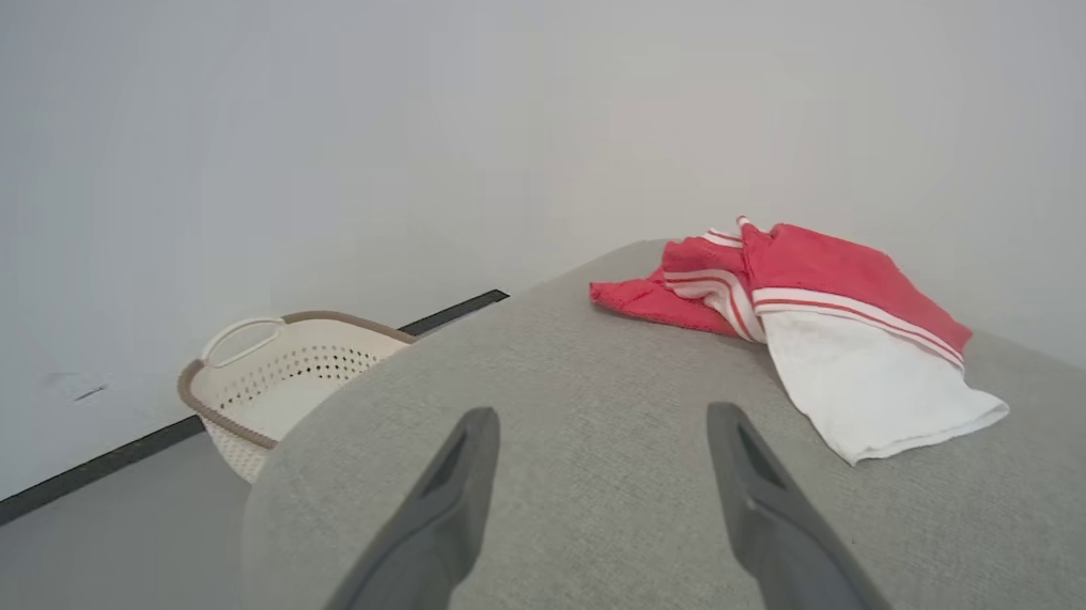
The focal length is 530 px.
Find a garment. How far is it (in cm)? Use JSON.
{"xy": [795, 290], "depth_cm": 35.4}
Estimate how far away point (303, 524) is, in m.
0.265
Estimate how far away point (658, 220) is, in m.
0.824
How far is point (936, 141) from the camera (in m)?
0.598
